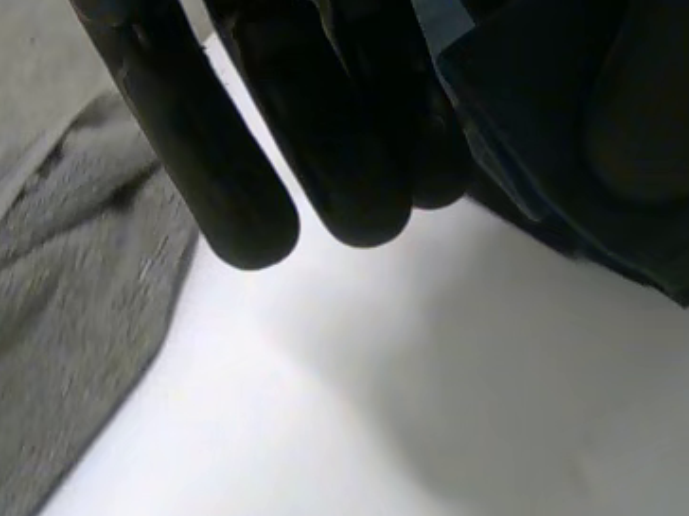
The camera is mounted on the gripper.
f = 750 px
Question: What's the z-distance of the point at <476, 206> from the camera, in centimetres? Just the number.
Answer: 20

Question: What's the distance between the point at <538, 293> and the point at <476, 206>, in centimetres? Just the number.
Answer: 4

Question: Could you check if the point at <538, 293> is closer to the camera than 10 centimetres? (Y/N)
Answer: N

